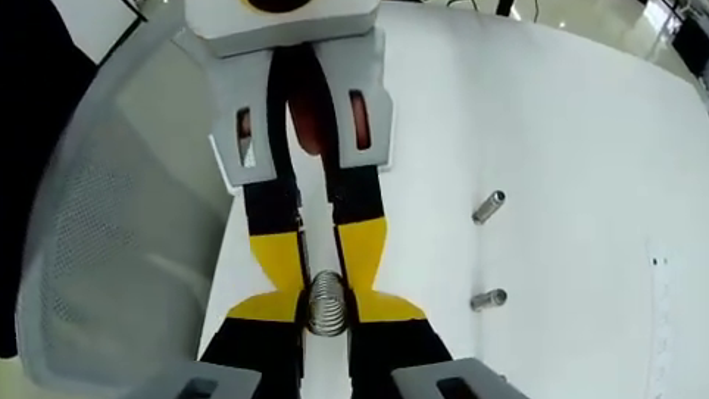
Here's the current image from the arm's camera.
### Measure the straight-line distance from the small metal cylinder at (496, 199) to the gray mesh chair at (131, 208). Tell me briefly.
Straight line: 0.359 metres.

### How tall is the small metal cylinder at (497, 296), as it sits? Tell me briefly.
Its top is 0.057 metres up.

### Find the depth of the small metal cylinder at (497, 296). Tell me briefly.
It's 0.206 metres away.

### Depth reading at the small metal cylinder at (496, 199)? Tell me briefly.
Close to 0.250 metres.

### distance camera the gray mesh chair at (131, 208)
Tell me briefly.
The gray mesh chair at (131, 208) sits about 0.279 metres away.

